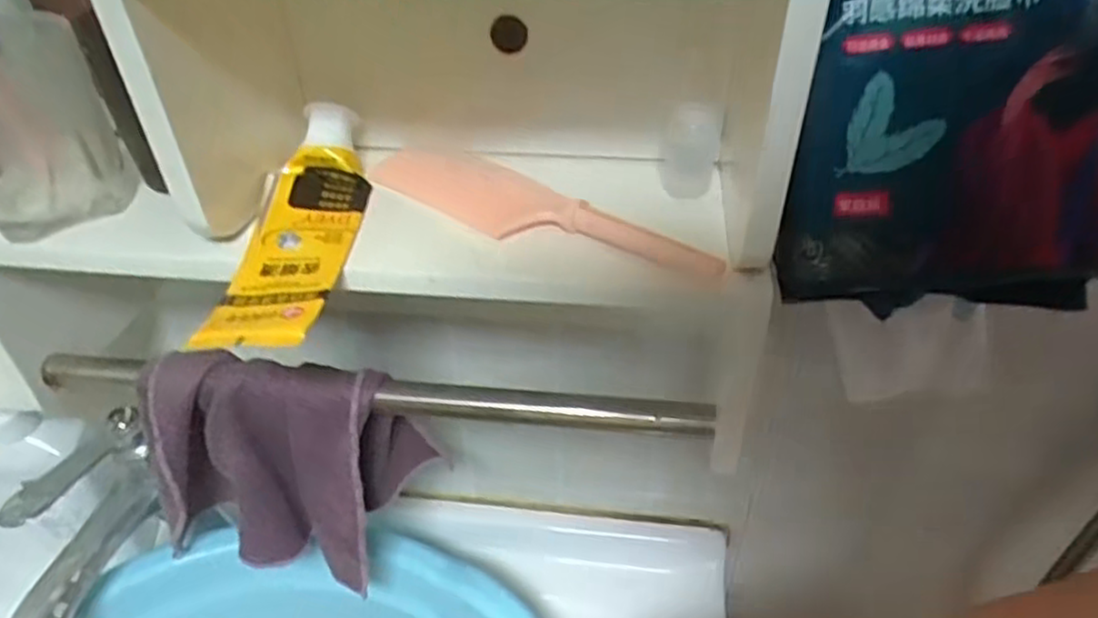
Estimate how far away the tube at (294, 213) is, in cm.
31.9
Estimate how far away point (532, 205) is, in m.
0.321
